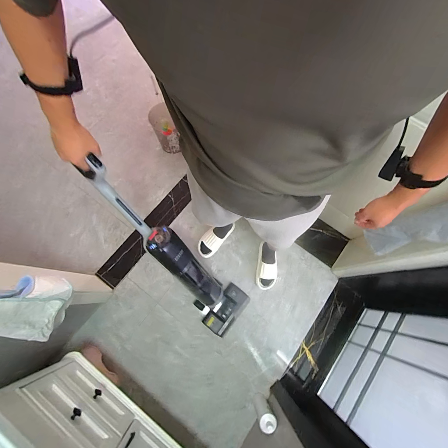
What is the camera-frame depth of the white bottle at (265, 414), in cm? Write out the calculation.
Edge pixels: (259, 393), (270, 434)
True size parallel to the image plane ≈ 21.1 cm
Size in the image = √((270 - 259)² + (434 - 393)²) = 42 px
Focal length ≈ 230 px
Distance = focal length × true size / size in the image = 230 × 21.1 / 42 = 115.5 cm
